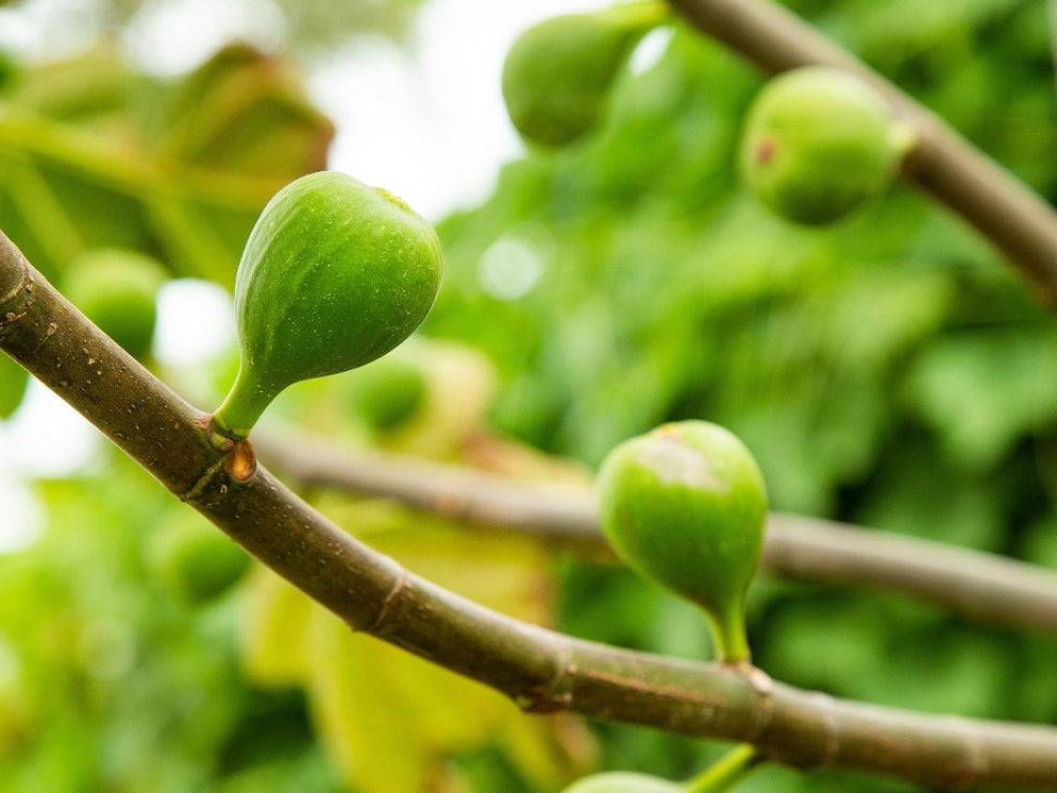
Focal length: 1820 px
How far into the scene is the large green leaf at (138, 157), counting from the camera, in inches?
Somewhere near 21.8 inches.

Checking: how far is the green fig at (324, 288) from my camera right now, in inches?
Its depth is about 9.8 inches.

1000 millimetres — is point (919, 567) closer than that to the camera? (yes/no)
yes

